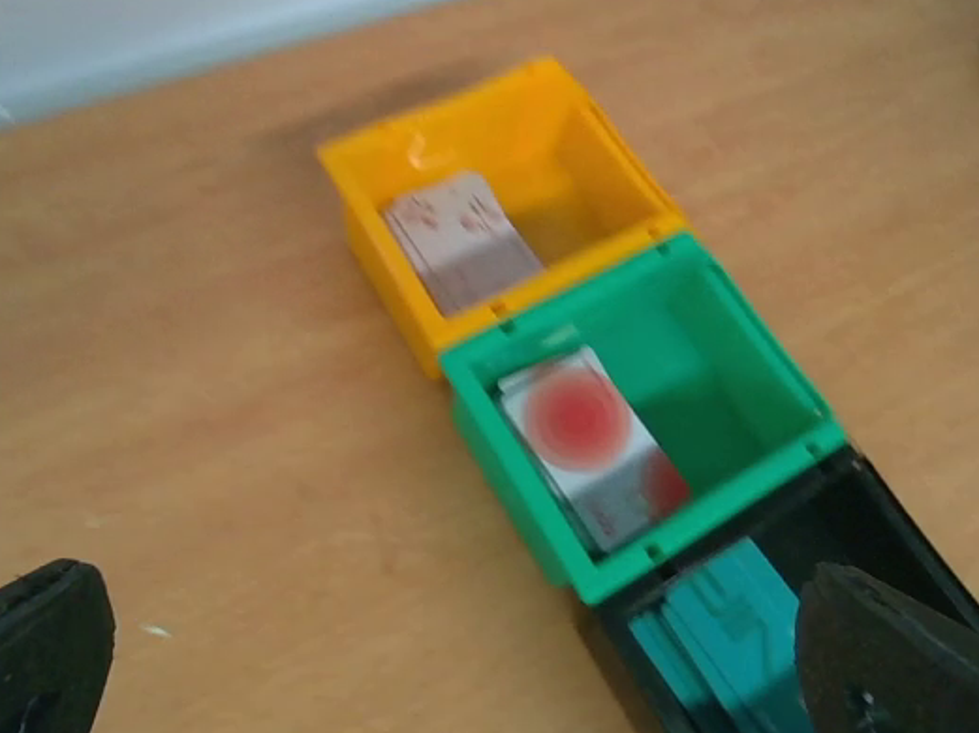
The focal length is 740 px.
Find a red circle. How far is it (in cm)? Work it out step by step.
Location: (575, 414)
Edge pixels: (525, 419), (630, 419)
Size in the image = 630 - 525 = 105 px
Real size ≈ 5.2 cm
Depth = focal length × real size / size in the image = 740 × 5.2 / 105 = 36.6 cm
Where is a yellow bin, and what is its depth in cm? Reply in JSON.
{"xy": [530, 130], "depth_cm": 43.1}
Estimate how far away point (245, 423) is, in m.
0.379
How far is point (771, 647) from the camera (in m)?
0.341
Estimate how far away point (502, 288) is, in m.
0.393
